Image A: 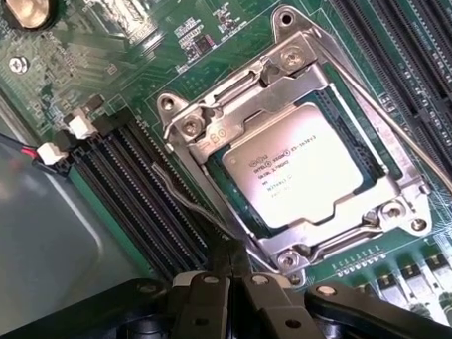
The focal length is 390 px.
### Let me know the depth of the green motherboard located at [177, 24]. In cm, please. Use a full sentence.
The distance from the camera to the green motherboard located at [177, 24] comes out to 14.7 cm.

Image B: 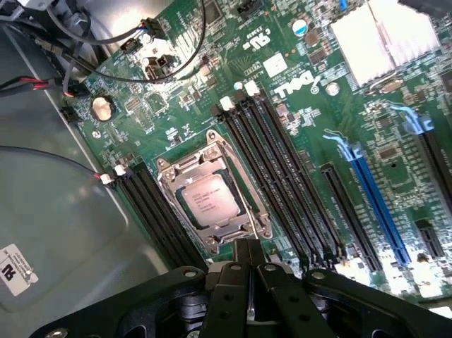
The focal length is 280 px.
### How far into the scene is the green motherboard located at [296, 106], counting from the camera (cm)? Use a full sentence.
From where the picture was taken, the green motherboard located at [296, 106] is about 19.5 cm away.

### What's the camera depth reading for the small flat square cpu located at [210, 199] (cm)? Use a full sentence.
Looking through the camera, the small flat square cpu located at [210, 199] is about 23.2 cm away.

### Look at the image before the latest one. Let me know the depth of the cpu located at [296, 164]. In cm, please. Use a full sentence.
The estimated depth of the cpu located at [296, 164] from the camera is 15.1 cm.

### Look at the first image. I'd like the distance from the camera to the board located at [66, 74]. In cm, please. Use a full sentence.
The board located at [66, 74] sits 16.2 cm from the camera.

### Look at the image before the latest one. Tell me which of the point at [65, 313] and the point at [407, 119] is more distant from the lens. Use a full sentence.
Seen from the camera, of the point at [65, 313] and the point at [407, 119] the further one is the point at [407, 119].

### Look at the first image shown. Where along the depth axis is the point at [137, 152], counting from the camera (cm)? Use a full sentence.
From where the picture was taken, the point at [137, 152] is about 16.7 cm away.

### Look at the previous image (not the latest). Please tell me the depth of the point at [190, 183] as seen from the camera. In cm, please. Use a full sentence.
The depth of the point at [190, 183] is 16.9 cm.

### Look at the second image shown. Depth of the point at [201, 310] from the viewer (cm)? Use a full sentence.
The distance between the lens and the point at [201, 310] is 10.3 cm.

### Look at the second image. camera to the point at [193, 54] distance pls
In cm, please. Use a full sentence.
The image puts the point at [193, 54] at a depth of 19.3 cm.

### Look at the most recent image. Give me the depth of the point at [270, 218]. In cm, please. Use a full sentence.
From where the picture was taken, the point at [270, 218] is about 23.0 cm away.

